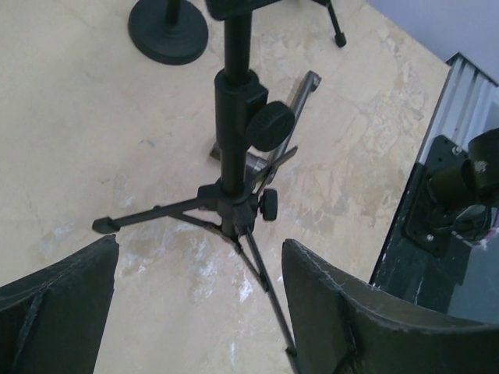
### How far is the stand @ x=168, y=31 from where the fingertips are in centimetres? Digits only.
38.3

### Whether the knob @ x=271, y=125 is to the gripper's right.
yes

### What's the approach distance from the fingertips to the knob @ x=271, y=125 in centimetres? Digits only.
2.7

